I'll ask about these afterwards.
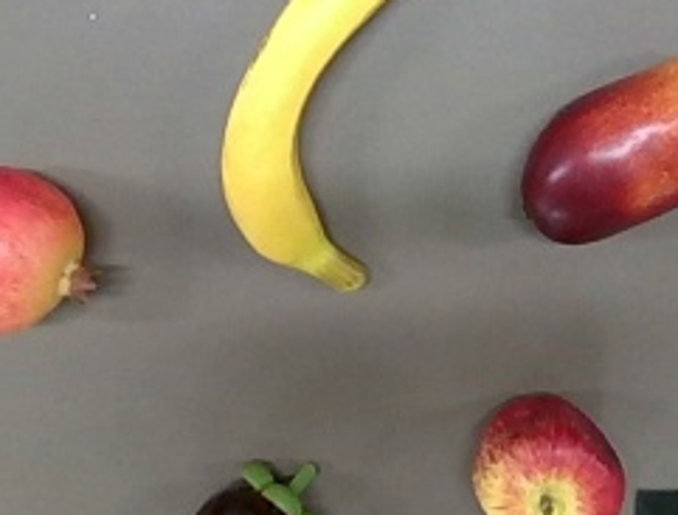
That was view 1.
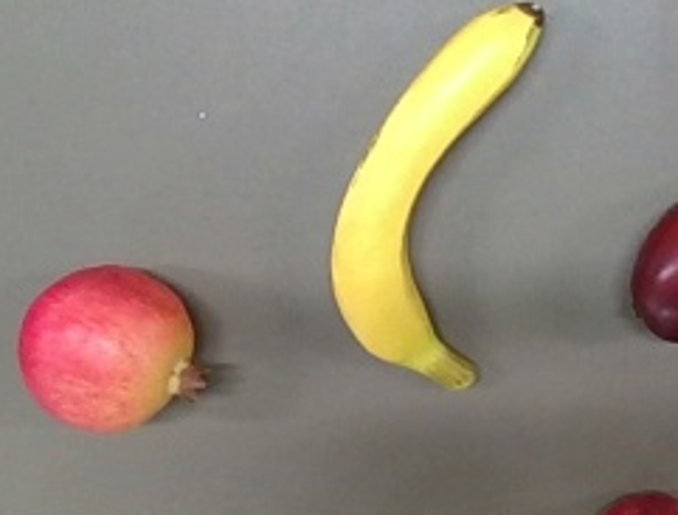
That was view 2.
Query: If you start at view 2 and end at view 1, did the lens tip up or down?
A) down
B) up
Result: A) down
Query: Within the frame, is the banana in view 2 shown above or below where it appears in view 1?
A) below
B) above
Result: A) below
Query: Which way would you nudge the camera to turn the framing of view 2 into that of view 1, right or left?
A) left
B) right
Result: B) right
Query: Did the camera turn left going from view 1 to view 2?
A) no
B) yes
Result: B) yes
